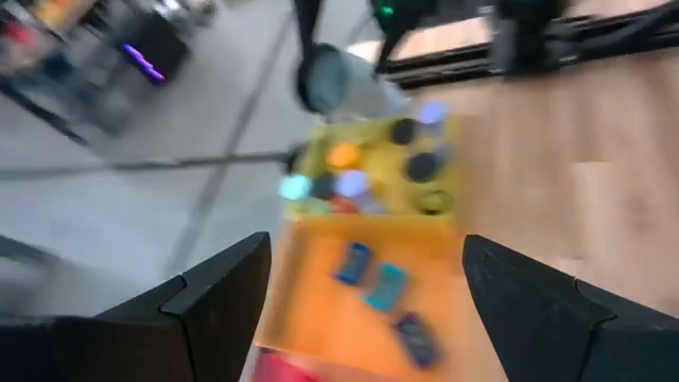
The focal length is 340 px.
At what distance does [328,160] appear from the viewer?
65.6 cm

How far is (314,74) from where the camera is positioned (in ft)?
1.676

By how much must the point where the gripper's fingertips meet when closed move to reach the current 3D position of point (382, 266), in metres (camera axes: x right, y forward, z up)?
(0.048, 0.380, -0.084)

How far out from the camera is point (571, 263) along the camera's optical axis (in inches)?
16.22

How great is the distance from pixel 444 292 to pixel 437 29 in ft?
1.891

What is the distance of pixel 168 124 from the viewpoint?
2852 mm

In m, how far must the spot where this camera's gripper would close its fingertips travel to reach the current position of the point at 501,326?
0.041

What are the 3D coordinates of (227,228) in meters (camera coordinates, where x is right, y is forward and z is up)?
(-0.633, 1.909, -0.191)

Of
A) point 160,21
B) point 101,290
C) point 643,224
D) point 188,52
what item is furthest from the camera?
point 188,52

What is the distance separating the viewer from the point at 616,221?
416mm

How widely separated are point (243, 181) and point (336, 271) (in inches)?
65.56

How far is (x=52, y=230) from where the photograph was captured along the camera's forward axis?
266.7 centimetres

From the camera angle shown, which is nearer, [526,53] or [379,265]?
[379,265]

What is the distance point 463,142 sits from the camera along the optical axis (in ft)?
1.865

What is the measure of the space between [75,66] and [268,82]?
5.849ft

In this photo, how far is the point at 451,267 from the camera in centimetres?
46.6

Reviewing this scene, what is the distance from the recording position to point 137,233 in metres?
2.213

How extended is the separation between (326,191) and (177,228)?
6.169 ft

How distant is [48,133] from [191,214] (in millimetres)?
3045

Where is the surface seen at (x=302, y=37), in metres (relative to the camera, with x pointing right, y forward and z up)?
(-0.038, 0.341, 0.156)

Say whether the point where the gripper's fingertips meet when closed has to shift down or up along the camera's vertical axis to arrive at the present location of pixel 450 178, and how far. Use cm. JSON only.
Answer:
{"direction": "up", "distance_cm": 4.3}

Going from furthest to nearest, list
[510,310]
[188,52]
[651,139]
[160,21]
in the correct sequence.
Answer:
[188,52] > [160,21] > [651,139] > [510,310]

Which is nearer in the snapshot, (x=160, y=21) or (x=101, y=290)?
(x=101, y=290)

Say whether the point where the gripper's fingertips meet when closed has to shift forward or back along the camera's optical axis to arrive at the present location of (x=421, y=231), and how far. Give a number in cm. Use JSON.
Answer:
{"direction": "forward", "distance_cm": 35.9}

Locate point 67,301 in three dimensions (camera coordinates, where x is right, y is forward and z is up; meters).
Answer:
(-1.710, 2.119, -0.671)

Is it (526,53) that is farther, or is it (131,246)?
(131,246)

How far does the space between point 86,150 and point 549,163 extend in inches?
151.67
